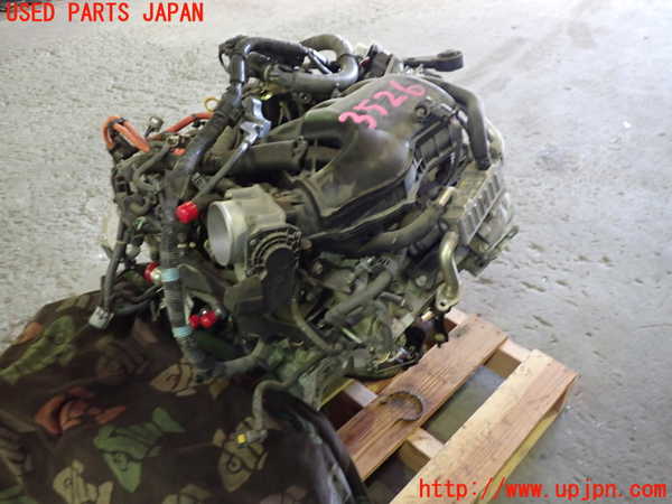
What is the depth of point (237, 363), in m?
0.865
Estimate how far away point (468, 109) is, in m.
1.014
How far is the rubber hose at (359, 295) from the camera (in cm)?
90.8
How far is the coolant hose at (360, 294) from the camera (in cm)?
90.8
